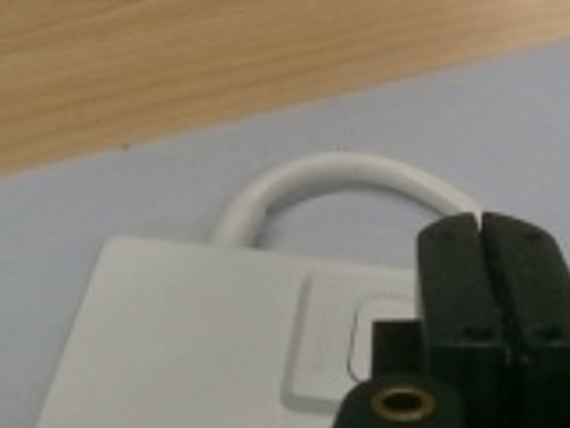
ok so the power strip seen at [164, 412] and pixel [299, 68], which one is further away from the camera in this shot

Pixel [299, 68].

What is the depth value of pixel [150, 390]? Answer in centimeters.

I'd estimate 14.6 cm.

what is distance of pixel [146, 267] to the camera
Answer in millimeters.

Roughly 162 mm.

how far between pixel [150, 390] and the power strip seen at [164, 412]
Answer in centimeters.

Approximately 0.5 cm.

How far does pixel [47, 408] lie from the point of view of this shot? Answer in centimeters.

Pixel [47, 408] sits about 14.6 cm away.

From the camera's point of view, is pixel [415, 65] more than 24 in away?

no

